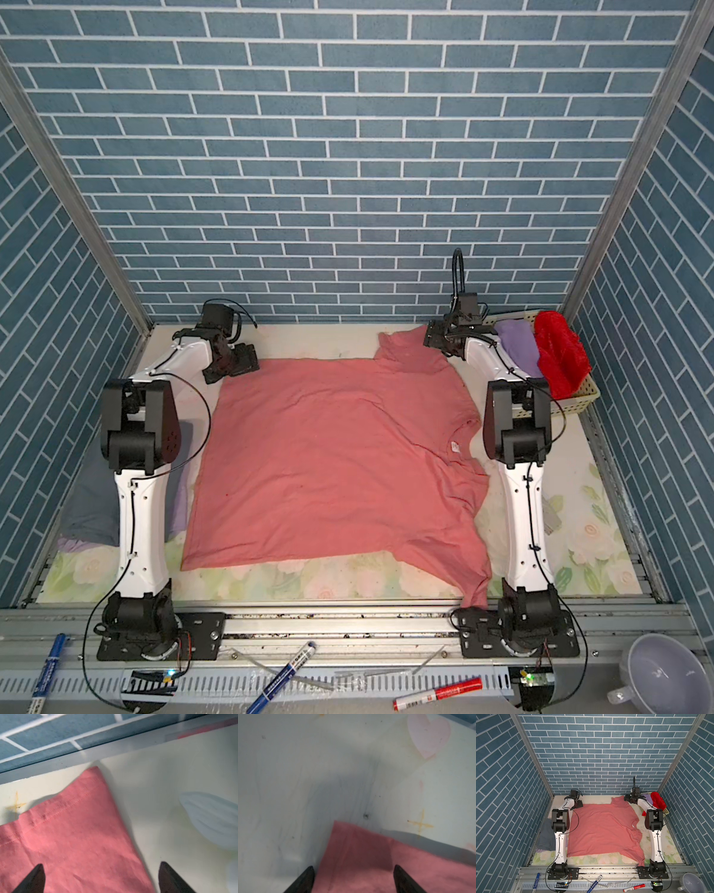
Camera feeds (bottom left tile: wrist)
sideways offset the sleeve at x=66, y=841 vs gripper
Roughly is fine. Don't use digits.
left by three centimetres

What is the projected distance from the fingertips to the sleeve at x=66, y=841 along the approach direction? Roughly is fine. Don't use digits.
five centimetres

